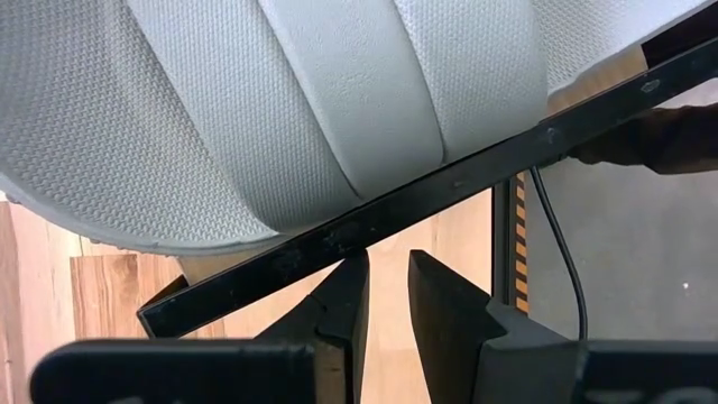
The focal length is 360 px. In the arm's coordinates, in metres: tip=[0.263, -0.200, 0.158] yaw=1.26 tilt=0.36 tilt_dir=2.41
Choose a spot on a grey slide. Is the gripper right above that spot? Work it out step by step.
Grey slide: pixel (338, 102)
Where the gripper would land: (342, 224)
Gap right in the image ≈ -0.019 m
Gap up in the image ≈ 0.040 m
Image right, in the arm's axes = (cos(yaw), sin(yaw)) = (cos(1.26), sin(1.26)) = (0.306, 0.952)
Image up, in the arm's axes = (-sin(yaw), cos(yaw)) = (-0.952, 0.306)
Move = gap right × image right + gap up × image up = -0.019 × (0.306, 0.952) + 0.040 × (-0.952, 0.306) = (-0.044, -0.006) m
Goal = tip + move = (0.263, -0.200) + (-0.044, -0.006) = (0.219, -0.206) m
Distance to move = √((-0.044)² + (-0.006)²) = 0.044 m
Lined up (within 0.02 m)? 0.044 ≥ 0.02, so no
